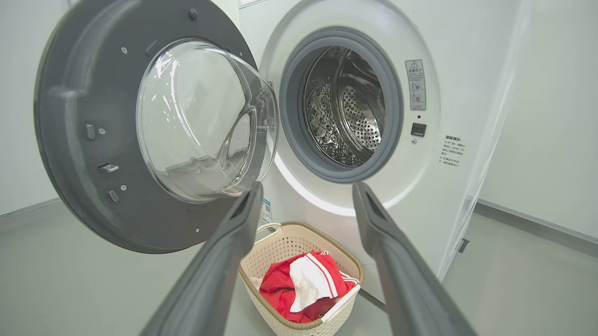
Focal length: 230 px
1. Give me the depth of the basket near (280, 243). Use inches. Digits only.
25.9
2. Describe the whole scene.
A white front-loading washing machine stands in a plain room with pale walls and a grey floor, its round door open to show a metal drum. A laundry basket holding some clothes sits on the floor in front of it. Two gripper fingers reach in from the bottom of the view.
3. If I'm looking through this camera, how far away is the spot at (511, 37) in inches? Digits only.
10.4
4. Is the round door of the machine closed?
No, the door is swung wide open.
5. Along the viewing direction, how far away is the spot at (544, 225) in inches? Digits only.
28.8
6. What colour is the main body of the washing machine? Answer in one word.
White
